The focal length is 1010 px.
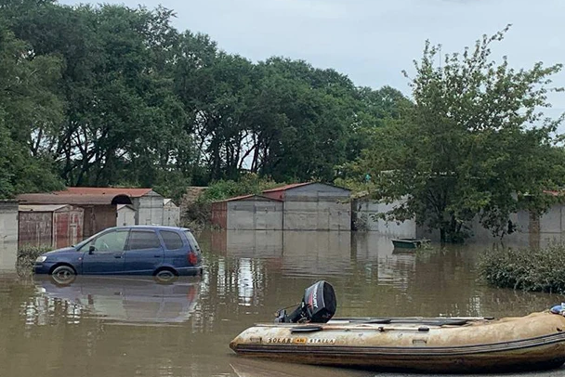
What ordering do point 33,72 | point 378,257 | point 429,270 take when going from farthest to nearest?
1. point 33,72
2. point 378,257
3. point 429,270

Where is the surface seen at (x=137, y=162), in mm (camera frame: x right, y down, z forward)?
(-10184, -1794, 70995)

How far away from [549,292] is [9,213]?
1007 inches

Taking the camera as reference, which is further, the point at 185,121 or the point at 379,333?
the point at 185,121

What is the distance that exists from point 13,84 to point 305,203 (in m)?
21.9

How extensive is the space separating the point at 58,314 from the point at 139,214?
35.9 metres

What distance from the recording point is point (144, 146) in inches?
2772

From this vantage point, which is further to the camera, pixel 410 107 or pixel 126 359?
pixel 410 107

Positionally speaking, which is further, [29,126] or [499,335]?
[29,126]

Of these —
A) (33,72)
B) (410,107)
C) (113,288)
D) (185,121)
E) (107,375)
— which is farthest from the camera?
(185,121)

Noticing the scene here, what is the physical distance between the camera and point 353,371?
1276cm

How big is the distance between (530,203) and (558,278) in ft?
85.0

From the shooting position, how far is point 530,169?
46.9 meters

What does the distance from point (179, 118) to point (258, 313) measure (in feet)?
183

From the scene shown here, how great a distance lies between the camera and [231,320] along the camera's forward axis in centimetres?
1751

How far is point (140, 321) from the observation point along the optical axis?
55.9 ft

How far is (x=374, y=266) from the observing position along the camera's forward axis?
107 ft

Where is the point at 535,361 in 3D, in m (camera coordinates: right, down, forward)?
(3.00, 2.05, 12.27)

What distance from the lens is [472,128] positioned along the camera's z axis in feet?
155

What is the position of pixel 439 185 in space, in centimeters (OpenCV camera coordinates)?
(740, -16, 4842)

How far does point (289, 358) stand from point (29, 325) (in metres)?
5.20

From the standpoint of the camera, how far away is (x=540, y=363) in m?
12.3

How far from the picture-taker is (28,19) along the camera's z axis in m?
65.5
